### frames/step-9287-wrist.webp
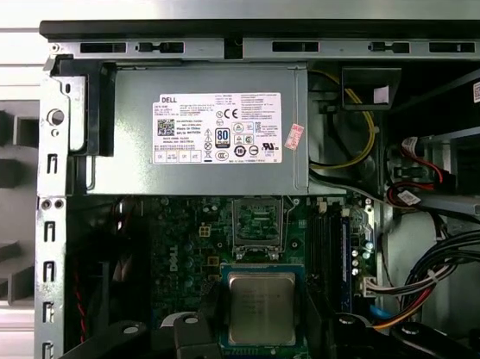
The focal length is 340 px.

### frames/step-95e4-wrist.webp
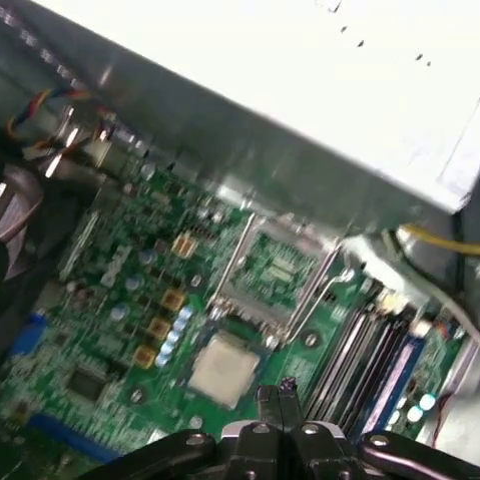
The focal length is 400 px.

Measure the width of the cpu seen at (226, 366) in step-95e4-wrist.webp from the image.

35 mm

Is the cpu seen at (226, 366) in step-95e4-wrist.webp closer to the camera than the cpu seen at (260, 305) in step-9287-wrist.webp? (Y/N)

N

